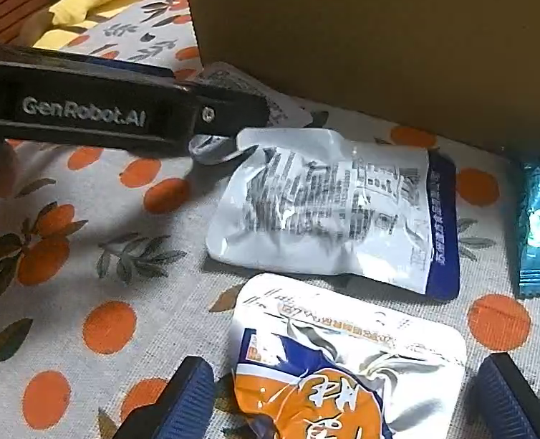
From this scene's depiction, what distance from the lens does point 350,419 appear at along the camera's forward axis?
0.097m

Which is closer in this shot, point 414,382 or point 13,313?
point 414,382

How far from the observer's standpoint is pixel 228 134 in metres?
0.169

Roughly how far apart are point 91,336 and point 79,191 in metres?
0.082

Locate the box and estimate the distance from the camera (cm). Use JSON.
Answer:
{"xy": [500, 52], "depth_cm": 14.0}

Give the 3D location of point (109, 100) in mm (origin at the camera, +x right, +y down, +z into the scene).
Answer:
(-43, -31, 109)

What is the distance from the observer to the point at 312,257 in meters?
0.139

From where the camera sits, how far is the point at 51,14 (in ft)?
1.739

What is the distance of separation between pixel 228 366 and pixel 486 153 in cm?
13.9

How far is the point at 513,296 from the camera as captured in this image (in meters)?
0.127

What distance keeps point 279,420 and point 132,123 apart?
8.5 centimetres

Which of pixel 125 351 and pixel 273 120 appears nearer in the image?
pixel 125 351

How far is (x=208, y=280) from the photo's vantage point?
0.150 meters

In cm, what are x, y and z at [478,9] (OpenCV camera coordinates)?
(7.1, -7.7, 13.3)

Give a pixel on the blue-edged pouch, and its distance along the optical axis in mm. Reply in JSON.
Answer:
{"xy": [343, 209], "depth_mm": 141}

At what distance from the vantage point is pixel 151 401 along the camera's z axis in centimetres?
12.3

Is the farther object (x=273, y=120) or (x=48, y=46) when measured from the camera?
(x=48, y=46)

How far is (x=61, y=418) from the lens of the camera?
12.2cm

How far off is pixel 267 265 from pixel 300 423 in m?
0.059
